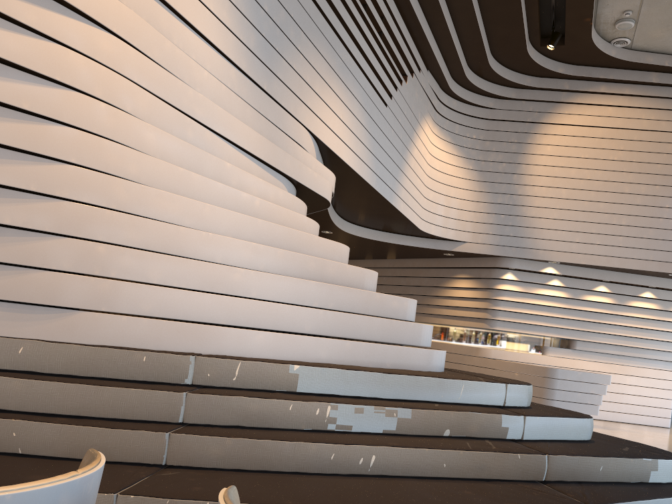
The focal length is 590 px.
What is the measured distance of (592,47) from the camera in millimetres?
9659

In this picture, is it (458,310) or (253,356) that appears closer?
(253,356)

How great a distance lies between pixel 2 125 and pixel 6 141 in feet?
0.24

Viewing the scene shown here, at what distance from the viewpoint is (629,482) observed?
3704 millimetres

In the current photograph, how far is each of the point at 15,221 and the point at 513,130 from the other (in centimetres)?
915

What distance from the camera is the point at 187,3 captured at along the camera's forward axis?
12.2 ft

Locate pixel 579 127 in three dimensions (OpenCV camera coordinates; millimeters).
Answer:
(4130, -2093, 10381)

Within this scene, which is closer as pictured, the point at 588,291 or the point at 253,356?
the point at 253,356

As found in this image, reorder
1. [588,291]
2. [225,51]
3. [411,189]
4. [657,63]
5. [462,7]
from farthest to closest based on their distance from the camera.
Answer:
[588,291]
[657,63]
[411,189]
[462,7]
[225,51]

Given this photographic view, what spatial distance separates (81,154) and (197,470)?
5.53 feet

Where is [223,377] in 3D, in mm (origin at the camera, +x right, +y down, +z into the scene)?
(-623, 689, 3196)

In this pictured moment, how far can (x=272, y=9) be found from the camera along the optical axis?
4.70m

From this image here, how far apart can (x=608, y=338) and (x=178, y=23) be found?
9875 millimetres

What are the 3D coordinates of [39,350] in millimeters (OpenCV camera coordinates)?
(-1474, 487, 2879)

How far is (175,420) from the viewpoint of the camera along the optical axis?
293cm

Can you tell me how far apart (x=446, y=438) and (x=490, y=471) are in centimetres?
35

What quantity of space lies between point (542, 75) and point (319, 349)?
840 cm

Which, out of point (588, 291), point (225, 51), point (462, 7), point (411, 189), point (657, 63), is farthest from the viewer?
point (588, 291)

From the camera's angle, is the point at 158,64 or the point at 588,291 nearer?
the point at 158,64

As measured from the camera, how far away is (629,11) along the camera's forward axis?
8.91m

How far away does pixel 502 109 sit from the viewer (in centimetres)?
1058

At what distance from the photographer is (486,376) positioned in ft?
14.7

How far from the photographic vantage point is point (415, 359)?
4.14m
